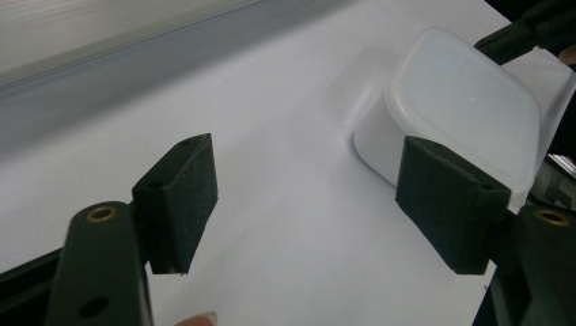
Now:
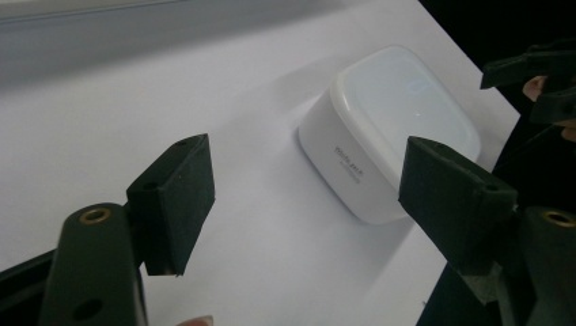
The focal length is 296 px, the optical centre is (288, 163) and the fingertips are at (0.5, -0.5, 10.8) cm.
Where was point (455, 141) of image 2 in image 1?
[511, 120]
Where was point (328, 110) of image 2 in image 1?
[383, 114]
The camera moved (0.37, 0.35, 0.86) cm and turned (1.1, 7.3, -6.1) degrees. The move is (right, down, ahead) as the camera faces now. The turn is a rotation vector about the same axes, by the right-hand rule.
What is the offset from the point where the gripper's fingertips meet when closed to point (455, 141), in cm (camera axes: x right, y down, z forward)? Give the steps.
Match in image 1: (511, 120)
Lens distortion: small
With the camera's turn undone = (511, 120) rotated by (-1.1, -7.3, 6.1) degrees = (459, 149)
Shift in y = 149 − 141 = 8 px, too small to triangulate
Depth ≈ 22.0 cm
Right of the camera ≈ 12.6 cm
Down from the camera ≈ -1.6 cm
Offset = (right, down, depth) − fingertips = (12.6, -1.6, 22.0) − (0.5, -0.5, 10.8) = (12.1, -1.1, 11.2) cm
Would the fingertips close on that exact spot? no
